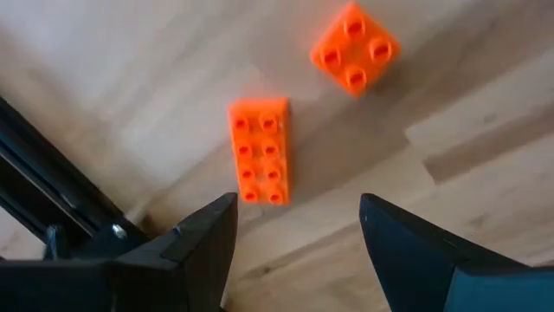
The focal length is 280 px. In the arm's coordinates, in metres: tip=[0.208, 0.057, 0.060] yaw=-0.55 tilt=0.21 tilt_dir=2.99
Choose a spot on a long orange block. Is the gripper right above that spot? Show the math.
Long orange block: pixel (260, 150)
Where the gripper would land: (318, 139)
Offset right in the image ≈ -0.033 m
Offset up in the image ≈ -0.002 m
Image right, in the arm's axes = (cos(yaw), sin(yaw)) = (cos(-0.55), sin(-0.55)) = (0.853, -0.523)
Image up, in the arm's axes = (-sin(yaw), cos(yaw)) = (0.523, 0.853)
Move = offset right × image right + offset up × image up = -0.033 × (0.853, -0.523) + (-0.002) × (0.523, 0.853) = (-0.029, 0.016) m
Goal = tip + move = (0.208, 0.057) + (-0.029, 0.016) = (0.179, 0.073) m
Distance to move = √((-0.029)² + 0.016²) = 0.033 m
Lined up (within 0.02 m)? 0.033 ≥ 0.02, so no
